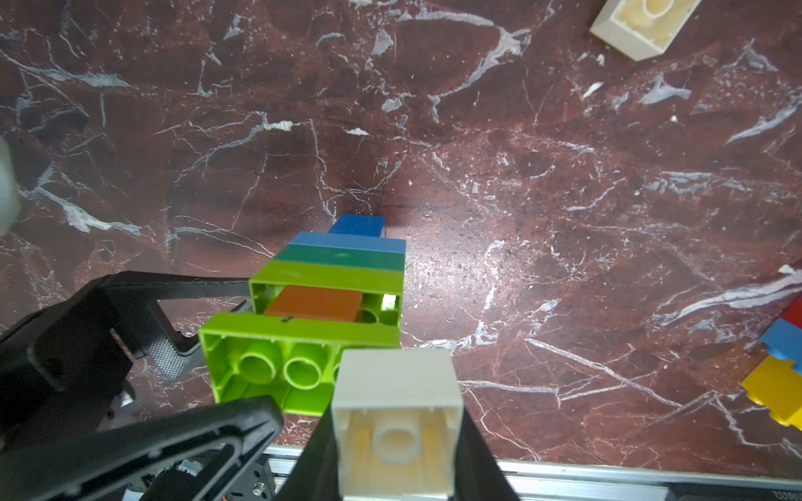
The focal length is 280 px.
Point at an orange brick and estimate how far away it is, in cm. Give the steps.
Position in the image: (314, 306)
Opposite edges: (275, 300), (359, 307)
Span in the image = √((359 − 275)² + (307 − 300)²) = 84 px
Physical span ≈ 3.2 cm
Distance from the camera = focal length × physical span / span in the image = 280 × 3.2 / 84 = 10.7 cm
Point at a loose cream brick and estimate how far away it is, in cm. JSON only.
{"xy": [642, 25], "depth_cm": 13.6}
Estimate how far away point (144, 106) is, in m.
0.197
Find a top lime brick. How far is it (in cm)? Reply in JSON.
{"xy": [278, 359], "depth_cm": 9.8}
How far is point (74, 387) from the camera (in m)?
0.120
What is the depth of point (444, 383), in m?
0.074
